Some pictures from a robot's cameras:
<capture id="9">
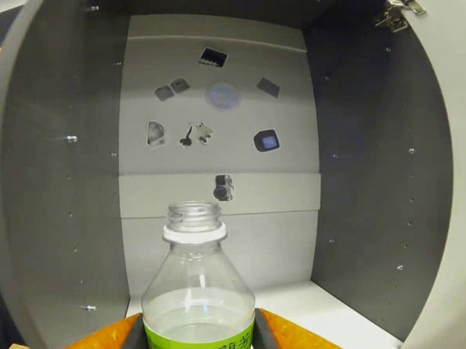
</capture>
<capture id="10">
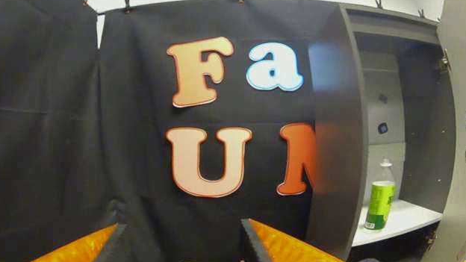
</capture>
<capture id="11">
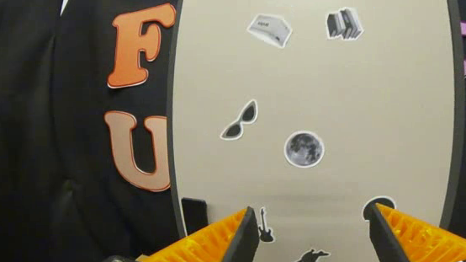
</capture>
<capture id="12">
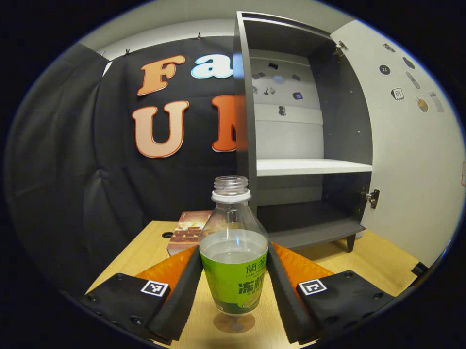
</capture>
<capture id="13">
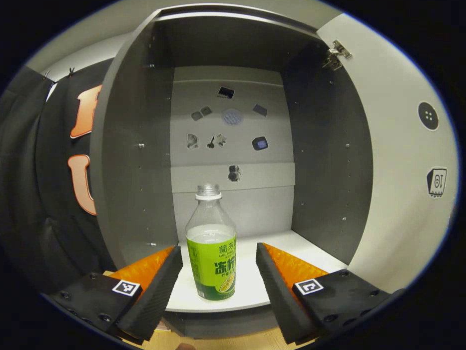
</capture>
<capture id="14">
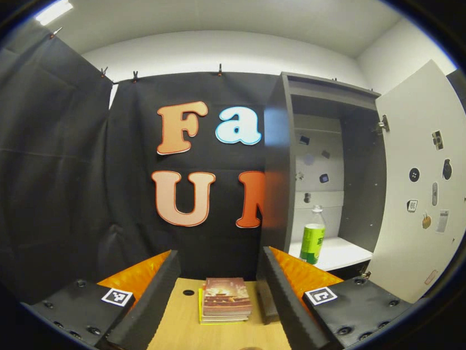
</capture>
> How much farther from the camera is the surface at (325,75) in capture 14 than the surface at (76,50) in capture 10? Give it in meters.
0.655 metres
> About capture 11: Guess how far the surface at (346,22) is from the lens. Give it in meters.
0.270 metres
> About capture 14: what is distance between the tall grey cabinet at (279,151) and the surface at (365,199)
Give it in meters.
0.425 metres
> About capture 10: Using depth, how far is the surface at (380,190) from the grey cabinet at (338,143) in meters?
0.187 metres
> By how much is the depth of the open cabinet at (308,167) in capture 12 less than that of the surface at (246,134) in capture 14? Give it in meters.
0.608 metres
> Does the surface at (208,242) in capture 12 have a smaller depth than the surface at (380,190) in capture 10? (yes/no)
Yes
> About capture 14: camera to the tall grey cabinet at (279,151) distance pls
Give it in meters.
0.497 metres
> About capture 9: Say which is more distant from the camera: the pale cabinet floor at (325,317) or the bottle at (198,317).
The pale cabinet floor
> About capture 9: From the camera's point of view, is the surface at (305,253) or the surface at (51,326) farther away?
The surface at (305,253)
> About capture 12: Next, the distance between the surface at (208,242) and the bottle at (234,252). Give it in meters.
0.024 metres
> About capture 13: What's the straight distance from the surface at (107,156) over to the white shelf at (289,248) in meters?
0.419 metres
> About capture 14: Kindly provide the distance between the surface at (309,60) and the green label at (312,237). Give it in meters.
1.923 metres
